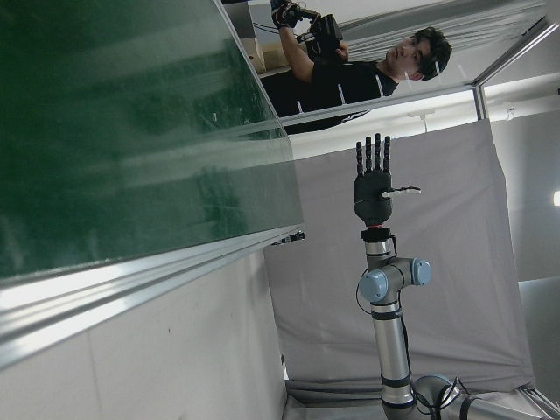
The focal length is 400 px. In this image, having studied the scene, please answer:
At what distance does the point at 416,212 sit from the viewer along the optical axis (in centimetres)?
154.9

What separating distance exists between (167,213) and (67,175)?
74 mm

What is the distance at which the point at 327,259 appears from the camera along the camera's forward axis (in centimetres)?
160.8

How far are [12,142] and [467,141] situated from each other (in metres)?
1.627

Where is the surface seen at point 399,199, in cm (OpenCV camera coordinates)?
(45.7, -4.2, 156.1)

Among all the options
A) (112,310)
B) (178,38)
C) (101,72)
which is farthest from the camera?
(178,38)

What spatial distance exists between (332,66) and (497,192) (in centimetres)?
82.3

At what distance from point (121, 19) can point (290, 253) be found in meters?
1.458

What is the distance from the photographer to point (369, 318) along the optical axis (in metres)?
1.595

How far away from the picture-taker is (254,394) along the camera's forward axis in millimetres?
1116

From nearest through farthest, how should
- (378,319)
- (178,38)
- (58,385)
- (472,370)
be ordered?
(178,38) → (58,385) → (378,319) → (472,370)

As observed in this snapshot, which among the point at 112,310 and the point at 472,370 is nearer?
the point at 112,310

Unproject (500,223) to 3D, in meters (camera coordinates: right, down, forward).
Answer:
(0.819, 0.051, 1.511)

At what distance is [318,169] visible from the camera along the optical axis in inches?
63.40

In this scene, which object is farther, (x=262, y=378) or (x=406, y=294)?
(x=406, y=294)

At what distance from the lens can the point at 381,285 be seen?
105.3 centimetres

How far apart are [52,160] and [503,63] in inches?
55.90

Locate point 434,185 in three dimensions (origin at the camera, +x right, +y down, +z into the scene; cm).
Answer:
(58.4, -9.1, 154.0)

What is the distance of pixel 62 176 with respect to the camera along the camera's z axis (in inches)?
5.19

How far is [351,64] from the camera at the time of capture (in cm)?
172.0

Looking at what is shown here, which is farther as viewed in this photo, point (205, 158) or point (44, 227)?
point (205, 158)

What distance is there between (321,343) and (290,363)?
0.504 ft

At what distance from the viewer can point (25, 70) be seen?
0.124 meters
